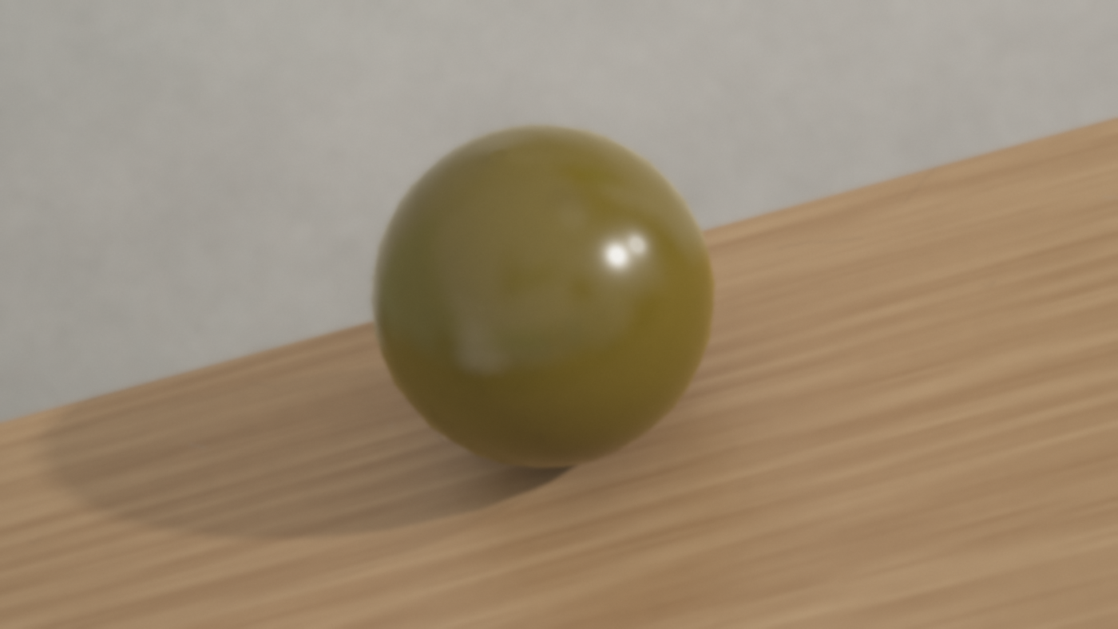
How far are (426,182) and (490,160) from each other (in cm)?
1.2

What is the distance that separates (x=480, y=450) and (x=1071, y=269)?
4.43 inches

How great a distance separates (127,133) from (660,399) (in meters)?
0.38

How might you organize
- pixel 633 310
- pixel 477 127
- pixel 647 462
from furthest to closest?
pixel 477 127 → pixel 647 462 → pixel 633 310

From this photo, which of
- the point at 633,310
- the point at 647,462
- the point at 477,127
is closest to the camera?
the point at 633,310

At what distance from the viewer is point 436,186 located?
0.19 metres

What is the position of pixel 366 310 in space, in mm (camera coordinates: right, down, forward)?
(-91, -2, 580)

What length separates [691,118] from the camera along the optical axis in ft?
1.77

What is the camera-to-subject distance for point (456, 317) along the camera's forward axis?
18.0 cm

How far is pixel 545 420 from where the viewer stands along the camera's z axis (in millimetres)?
184

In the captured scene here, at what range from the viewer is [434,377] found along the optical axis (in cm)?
18.6

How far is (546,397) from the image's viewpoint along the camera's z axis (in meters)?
0.18

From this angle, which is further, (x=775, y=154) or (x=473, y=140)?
(x=775, y=154)

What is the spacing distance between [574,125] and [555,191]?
0.36m

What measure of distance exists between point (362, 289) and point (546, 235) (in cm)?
40.4

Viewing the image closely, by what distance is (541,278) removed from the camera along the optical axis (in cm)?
17.7

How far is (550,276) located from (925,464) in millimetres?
69

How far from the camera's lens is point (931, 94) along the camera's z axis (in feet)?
1.80

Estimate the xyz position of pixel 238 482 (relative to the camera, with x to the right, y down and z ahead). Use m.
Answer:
(-0.060, 0.031, 0.231)

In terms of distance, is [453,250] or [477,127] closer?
[453,250]

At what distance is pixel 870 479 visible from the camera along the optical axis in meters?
0.20

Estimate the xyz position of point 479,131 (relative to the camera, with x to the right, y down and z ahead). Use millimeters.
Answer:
(-34, -79, 530)

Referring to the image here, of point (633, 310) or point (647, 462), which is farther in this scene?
point (647, 462)
